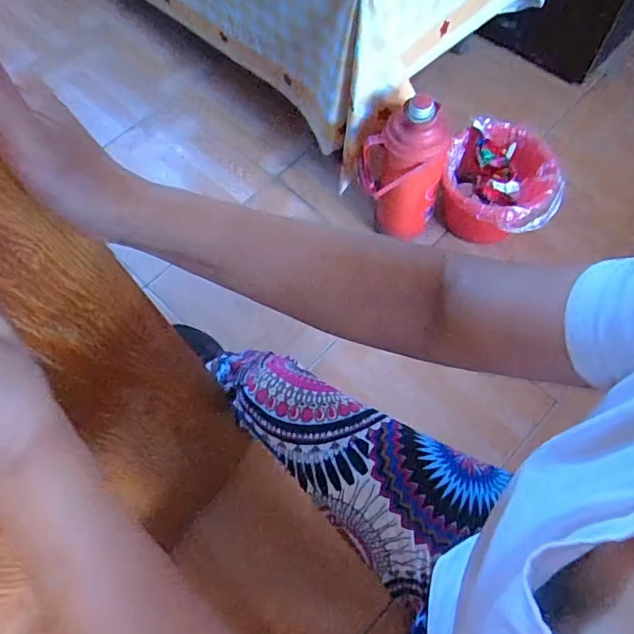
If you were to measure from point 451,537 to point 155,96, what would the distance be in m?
1.25

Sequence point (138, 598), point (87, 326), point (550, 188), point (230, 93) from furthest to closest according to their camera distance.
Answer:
point (230, 93) > point (550, 188) > point (87, 326) > point (138, 598)

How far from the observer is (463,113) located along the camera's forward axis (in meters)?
1.29

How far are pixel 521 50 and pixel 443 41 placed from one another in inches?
16.26

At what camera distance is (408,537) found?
0.56 m

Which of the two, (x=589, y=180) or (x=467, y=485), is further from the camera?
(x=589, y=180)

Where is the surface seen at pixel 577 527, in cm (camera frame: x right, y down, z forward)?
(14.2, 11.5, 28.3)

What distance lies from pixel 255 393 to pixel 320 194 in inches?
28.94

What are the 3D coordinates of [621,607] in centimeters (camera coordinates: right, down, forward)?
(14.3, 13.6, 24.4)

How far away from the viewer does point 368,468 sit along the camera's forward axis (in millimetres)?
559

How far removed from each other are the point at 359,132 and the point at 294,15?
0.733 feet

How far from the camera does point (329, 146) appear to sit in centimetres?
107.1

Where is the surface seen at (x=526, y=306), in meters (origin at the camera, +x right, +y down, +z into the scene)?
(0.143, -0.007, 0.354)

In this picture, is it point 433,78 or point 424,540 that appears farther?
point 433,78

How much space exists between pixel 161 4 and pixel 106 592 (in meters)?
1.34

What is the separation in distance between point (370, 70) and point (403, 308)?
24.86 inches

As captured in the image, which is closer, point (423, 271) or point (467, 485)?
point (423, 271)

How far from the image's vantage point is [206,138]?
1318 mm

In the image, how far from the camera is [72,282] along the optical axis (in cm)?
36.8

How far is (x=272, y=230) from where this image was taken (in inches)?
13.78

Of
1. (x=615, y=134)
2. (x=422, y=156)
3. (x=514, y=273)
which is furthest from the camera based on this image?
(x=615, y=134)

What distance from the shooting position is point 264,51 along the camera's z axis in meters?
1.05

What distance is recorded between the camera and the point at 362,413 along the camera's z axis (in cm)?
58.8
